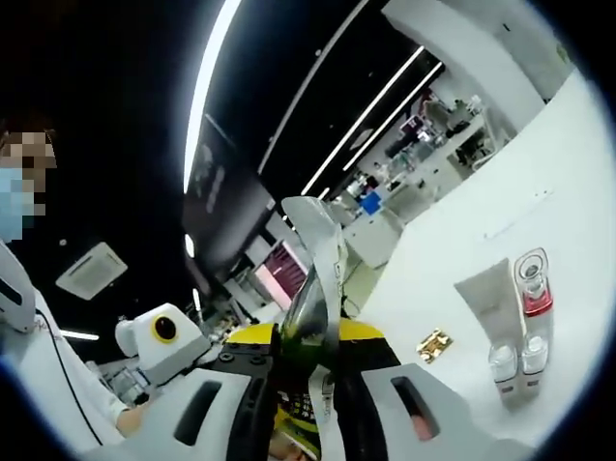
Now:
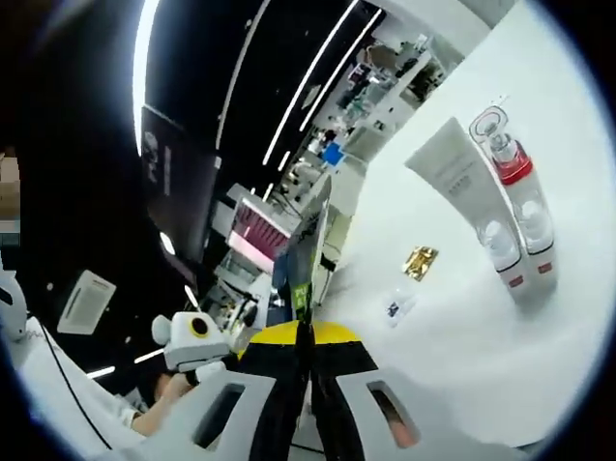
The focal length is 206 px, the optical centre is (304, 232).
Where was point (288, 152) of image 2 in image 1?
[327, 188]
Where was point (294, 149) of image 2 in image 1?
[333, 186]
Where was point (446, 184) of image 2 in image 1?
[480, 306]
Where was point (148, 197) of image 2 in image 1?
[187, 204]
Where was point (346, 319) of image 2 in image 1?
hidden
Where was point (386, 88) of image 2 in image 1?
[434, 146]
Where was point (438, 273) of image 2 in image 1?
[447, 361]
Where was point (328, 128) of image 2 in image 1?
[371, 173]
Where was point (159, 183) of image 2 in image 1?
[203, 197]
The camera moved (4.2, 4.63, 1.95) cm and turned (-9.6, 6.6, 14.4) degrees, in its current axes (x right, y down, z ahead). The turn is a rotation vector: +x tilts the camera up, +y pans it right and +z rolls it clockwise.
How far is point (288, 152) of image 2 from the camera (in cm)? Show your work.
Same point in image 1: (327, 188)
Lens distortion: small
With the camera's turn undone = (327, 188) rotated by (9.6, -6.6, -14.4) degrees = (287, 149)
Disparity in y = 149 - 152 = -3 px, too small to triangulate
Depth by eye: about 598.8 cm
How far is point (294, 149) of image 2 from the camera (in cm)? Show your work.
Same point in image 1: (333, 186)
Lens distortion: small
With the camera's turn undone = (333, 186) rotated by (9.6, -6.6, -14.4) degrees = (293, 146)
Disparity in y = 146 - 149 = -3 px, too small to triangulate
Depth by eye: about 601.9 cm
